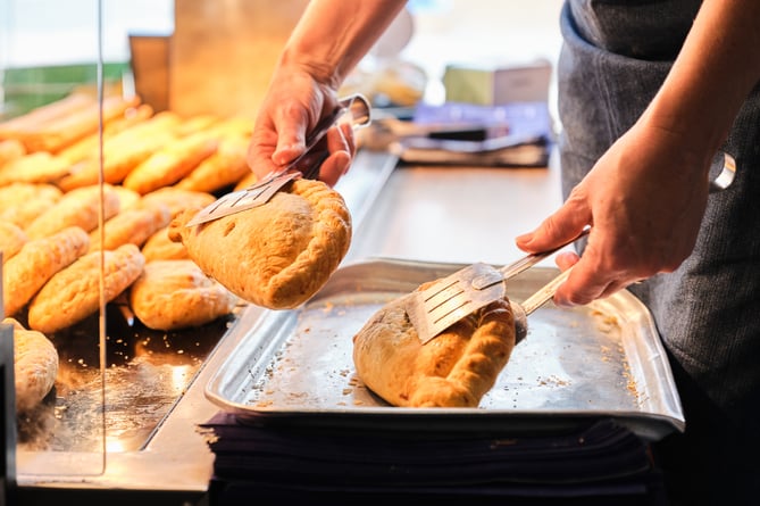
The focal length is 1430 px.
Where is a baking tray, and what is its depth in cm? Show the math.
Location: (522, 395)
Opposite edges: (225, 361), (668, 371)
Span in pixels = sqrt((668 - 225)^2 + (371 - 361)^2) = 443 px
Real span: about 40.4 cm
Depth = focal length * real span / span in pixels = 1430 * 40.4 / 443 = 130.4 cm
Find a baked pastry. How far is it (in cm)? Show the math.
Location: (274, 245)
Opposite edges: (192, 258), (349, 231)
Span in pixels = sqrt((349 - 192)^2 + (258 - 231)^2) = 159 px
Real span: about 13.5 cm
Depth = focal length * real span / span in pixels = 1430 * 13.5 / 159 = 121.4 cm
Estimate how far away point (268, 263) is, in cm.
118.9
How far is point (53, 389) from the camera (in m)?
1.210
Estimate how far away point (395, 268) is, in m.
1.557
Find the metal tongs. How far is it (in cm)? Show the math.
Location: (292, 169)
Opposite edges: (188, 224), (367, 104)
Span in pixels = sqrt((367 - 188)^2 + (224 - 104)^2) = 216 px
Real span: about 19.7 cm
Depth = focal length * real span / span in pixels = 1430 * 19.7 / 216 = 130.4 cm
